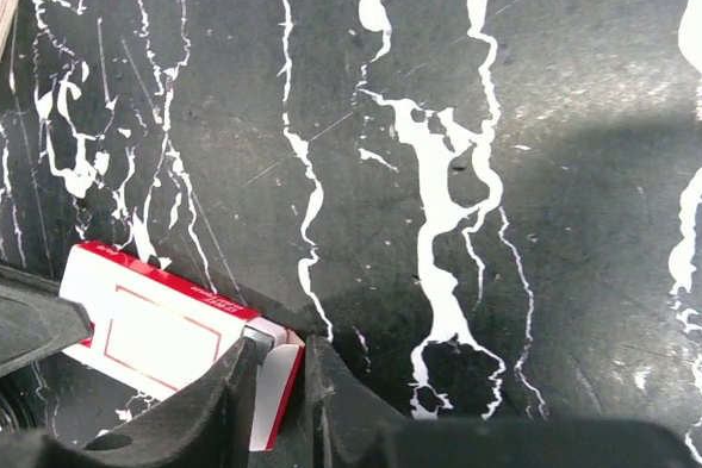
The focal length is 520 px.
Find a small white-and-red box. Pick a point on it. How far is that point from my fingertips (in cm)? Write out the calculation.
Where the fingertips would meet: at (278, 348), depth ≈ 14.9 cm
Small white-and-red box: at (169, 326), depth ≈ 16.2 cm
Ahead = object depth - fingertip depth = 16.2 - 14.9 = 1.3 cm
Right of the fingertips ≈ -3.5 cm
Down from the fingertips ≈ -0.5 cm
Total distance = √(ahead² + right² + down²) = √(1.3² + (-3.5)² + (-0.5)²) = 3.8 cm
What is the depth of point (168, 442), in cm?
7.4
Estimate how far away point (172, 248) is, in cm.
17.2
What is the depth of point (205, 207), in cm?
16.2
